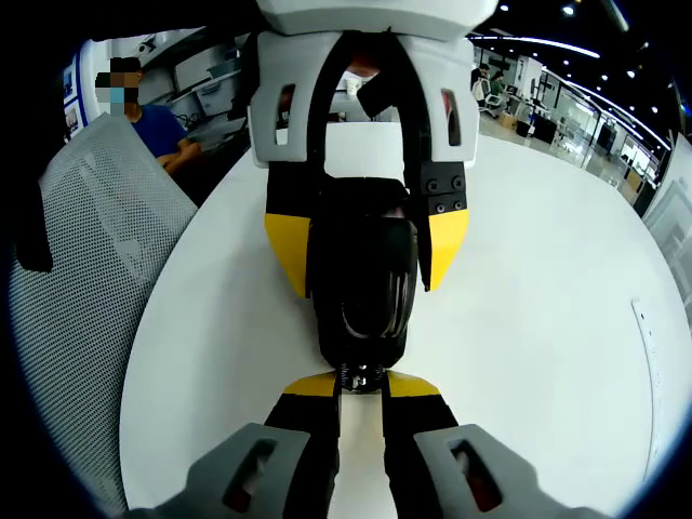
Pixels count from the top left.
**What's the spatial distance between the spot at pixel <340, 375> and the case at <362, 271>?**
Approximately 56 millimeters.

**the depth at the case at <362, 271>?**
Approximately 87 millimeters.

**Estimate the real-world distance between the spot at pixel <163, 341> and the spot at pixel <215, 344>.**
Approximately 58 millimeters.

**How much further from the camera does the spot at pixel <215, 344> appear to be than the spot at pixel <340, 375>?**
Approximately 31 millimeters.

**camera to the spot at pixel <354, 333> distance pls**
Approximately 94 millimeters.

